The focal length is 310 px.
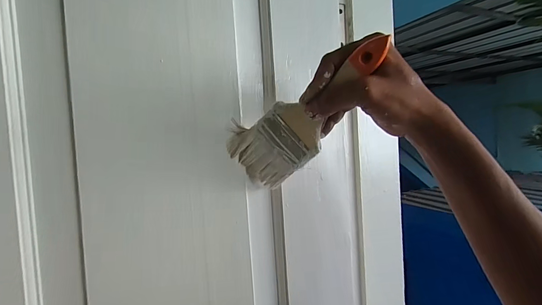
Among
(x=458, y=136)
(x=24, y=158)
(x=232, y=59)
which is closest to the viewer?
(x=458, y=136)

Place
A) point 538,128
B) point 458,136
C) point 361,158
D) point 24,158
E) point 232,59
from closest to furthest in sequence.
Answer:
point 458,136 < point 24,158 < point 232,59 < point 361,158 < point 538,128

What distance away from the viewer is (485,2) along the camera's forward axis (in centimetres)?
218.1

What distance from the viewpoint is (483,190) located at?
277 millimetres

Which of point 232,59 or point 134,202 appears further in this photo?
point 232,59

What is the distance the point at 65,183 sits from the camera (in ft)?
1.037

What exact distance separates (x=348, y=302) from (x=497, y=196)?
270 mm

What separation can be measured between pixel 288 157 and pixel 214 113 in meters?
0.103

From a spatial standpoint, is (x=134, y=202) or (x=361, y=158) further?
(x=361, y=158)

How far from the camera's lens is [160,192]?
13.79 inches

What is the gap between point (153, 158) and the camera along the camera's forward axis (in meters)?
0.348

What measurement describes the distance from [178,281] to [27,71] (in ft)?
0.886

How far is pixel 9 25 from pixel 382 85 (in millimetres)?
354

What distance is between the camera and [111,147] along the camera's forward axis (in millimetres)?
331

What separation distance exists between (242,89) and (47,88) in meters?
0.204

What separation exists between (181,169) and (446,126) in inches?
10.91

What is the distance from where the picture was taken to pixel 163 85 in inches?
13.70

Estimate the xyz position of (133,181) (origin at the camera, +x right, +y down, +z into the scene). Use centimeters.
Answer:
(-15.1, 3.2, 34.1)

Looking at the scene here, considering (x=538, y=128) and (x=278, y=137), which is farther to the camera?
(x=538, y=128)

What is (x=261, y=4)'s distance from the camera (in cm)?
40.1

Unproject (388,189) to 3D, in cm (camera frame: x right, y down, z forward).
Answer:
(19.8, 6.2, 52.1)

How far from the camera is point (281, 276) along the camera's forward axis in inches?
16.27

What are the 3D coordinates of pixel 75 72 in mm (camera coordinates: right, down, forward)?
(-201, -82, 317)
